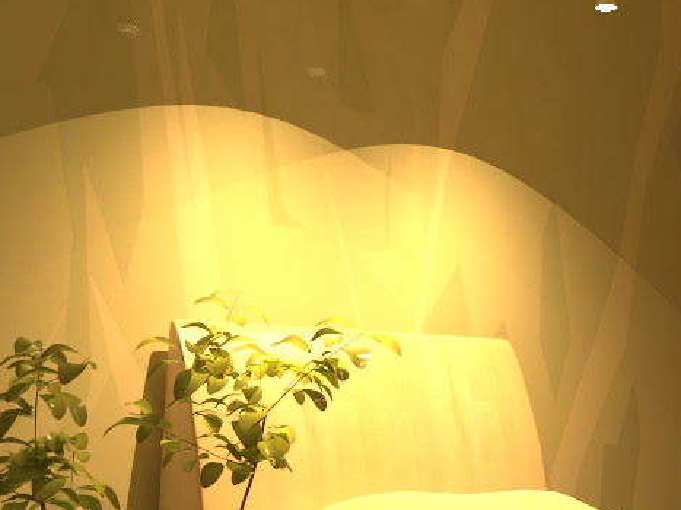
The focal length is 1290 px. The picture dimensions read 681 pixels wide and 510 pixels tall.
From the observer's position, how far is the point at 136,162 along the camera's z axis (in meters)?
2.67

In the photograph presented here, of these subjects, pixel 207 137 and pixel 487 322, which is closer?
pixel 207 137

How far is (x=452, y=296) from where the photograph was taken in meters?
3.26

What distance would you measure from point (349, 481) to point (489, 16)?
132 centimetres

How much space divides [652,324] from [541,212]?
0.57 meters

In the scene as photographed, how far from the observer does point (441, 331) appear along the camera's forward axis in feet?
10.6

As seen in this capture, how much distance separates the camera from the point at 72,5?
2578 mm

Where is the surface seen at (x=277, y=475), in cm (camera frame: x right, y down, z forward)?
(-13, 45, 266)

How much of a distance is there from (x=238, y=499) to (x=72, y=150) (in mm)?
770

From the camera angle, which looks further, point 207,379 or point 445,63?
point 445,63

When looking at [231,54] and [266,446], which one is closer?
[266,446]

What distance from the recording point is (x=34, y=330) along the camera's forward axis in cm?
250

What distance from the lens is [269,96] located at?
9.51 ft

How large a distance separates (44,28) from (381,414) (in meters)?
1.11

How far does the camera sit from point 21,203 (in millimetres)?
2492

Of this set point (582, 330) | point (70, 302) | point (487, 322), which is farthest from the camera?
point (582, 330)

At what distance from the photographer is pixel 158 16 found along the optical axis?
271 cm

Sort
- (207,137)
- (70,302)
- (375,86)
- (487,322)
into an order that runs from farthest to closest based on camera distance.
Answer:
(487,322), (375,86), (207,137), (70,302)

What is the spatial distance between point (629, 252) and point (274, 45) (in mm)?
1362

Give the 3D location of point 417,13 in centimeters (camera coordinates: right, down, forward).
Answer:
(19, -60, 321)

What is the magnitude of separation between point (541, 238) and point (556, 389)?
16.1 inches

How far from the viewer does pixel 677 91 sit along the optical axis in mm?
3922

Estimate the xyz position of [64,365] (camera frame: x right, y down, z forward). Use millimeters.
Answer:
(-393, 157, 1838)
